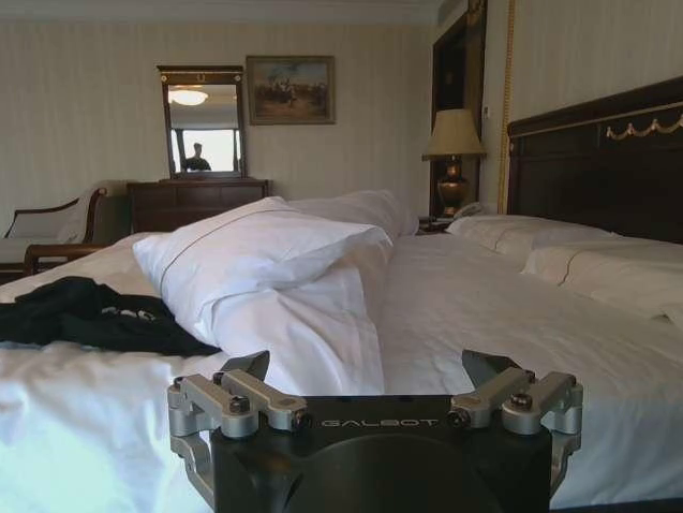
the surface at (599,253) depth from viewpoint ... 1.2 m
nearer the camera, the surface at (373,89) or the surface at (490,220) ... The surface at (490,220)
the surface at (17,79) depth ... 3.7 m
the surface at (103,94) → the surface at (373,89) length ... 2.4 m
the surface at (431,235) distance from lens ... 2.3 m
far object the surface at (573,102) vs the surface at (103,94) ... The surface at (103,94)
